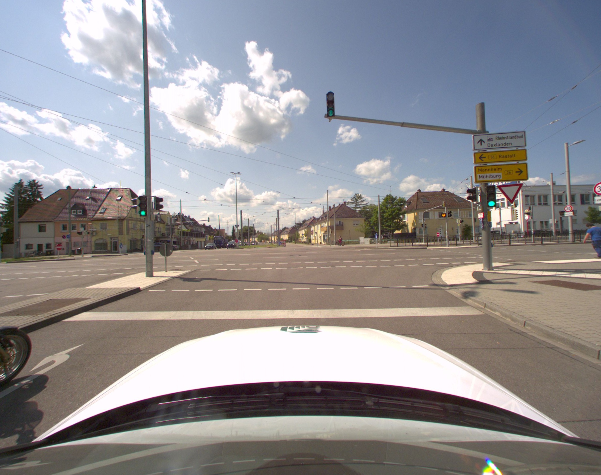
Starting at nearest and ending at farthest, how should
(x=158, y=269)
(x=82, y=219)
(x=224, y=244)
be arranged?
(x=158, y=269) → (x=82, y=219) → (x=224, y=244)

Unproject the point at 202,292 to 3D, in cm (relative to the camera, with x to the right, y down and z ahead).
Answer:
(-275, 153, 677)

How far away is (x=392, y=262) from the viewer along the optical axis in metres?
12.4

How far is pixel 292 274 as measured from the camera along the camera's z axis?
948cm

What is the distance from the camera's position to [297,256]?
16200 mm

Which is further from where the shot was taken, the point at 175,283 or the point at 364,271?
the point at 364,271

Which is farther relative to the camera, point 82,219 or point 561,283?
point 82,219

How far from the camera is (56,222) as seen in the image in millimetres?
42876

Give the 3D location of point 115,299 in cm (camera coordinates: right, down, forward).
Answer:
(-458, 152, 598)

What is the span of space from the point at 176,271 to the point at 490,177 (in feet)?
43.1

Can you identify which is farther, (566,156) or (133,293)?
(566,156)

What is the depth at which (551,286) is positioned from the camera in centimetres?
621

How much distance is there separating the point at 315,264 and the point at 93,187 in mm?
56907

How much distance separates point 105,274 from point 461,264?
16198mm

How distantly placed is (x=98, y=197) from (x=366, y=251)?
2105 inches

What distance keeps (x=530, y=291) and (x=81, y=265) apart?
22.3 metres

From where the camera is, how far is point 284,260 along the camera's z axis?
14206mm

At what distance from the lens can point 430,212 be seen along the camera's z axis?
4524 centimetres

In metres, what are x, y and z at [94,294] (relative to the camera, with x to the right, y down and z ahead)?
(-5.23, 1.43, 6.11)

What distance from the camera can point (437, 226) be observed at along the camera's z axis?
45.3m

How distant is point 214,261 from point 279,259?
157 inches

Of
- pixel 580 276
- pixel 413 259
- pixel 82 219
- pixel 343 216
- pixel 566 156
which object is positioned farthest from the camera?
pixel 343 216

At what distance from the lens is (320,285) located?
7.56 metres
